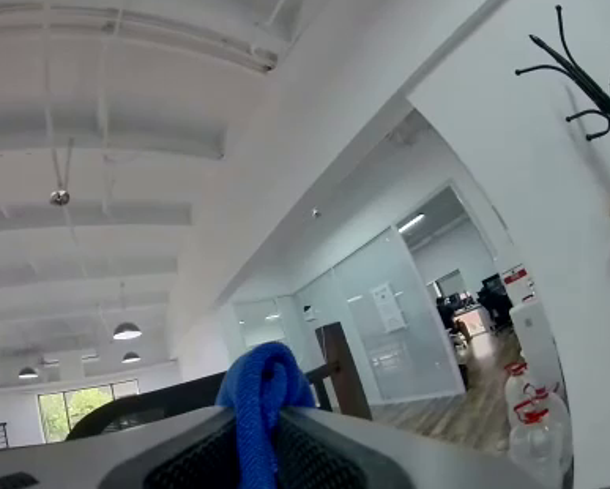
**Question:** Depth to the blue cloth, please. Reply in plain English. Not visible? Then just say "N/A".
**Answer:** Its depth is about 0.09 m.

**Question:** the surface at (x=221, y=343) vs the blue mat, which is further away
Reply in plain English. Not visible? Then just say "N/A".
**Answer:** N/A

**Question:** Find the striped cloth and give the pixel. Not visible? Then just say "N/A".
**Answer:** N/A

